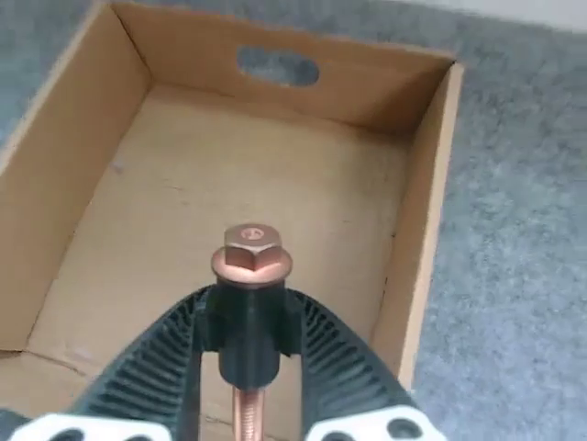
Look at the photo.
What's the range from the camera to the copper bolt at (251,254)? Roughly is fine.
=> Depth: 4 in.
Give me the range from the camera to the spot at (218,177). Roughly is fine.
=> I'd say 10 in.
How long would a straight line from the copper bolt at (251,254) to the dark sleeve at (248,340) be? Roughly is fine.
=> It's about 1 in.
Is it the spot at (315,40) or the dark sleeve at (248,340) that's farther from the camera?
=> That's the spot at (315,40).
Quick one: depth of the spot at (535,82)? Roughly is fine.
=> Maybe 11 in.
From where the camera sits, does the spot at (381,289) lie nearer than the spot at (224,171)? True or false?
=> True
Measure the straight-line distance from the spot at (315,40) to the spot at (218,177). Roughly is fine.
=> The distance is about 4 in.
